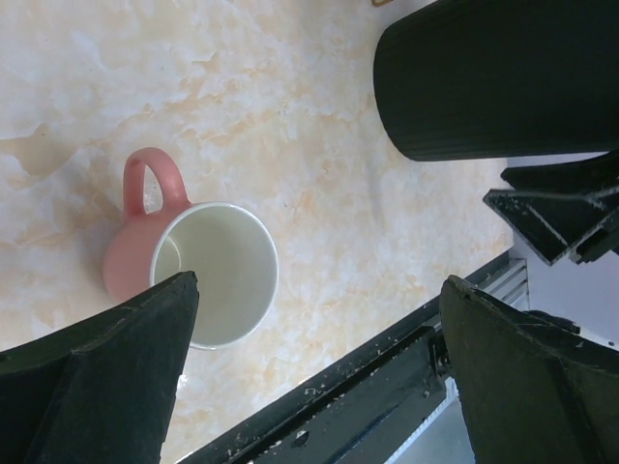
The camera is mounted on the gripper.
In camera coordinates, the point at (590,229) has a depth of 320 millimeters.
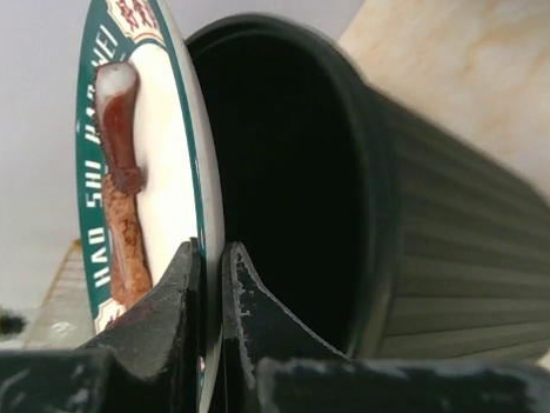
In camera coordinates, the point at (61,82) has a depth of 468 millimeters.
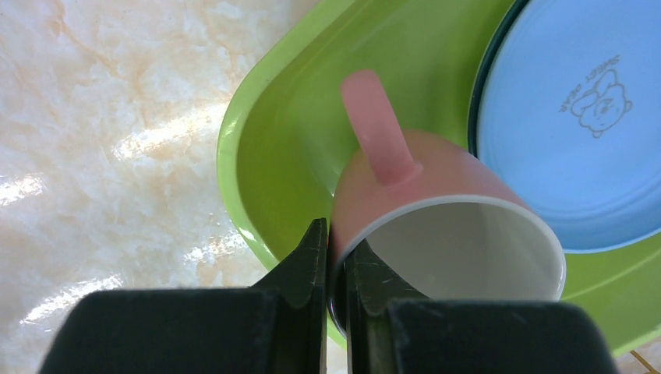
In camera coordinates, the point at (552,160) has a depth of 232 millimeters.
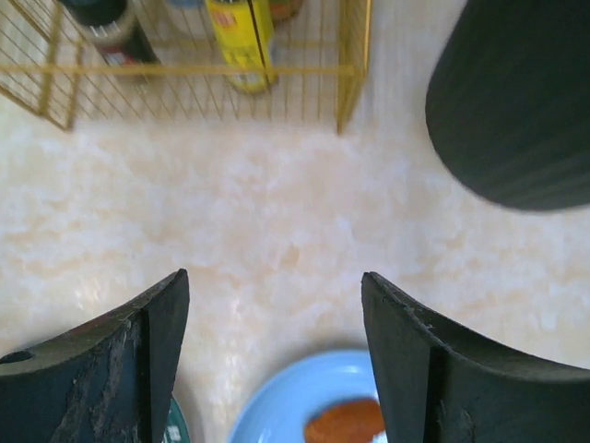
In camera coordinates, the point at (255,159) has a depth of 359 millimeters.
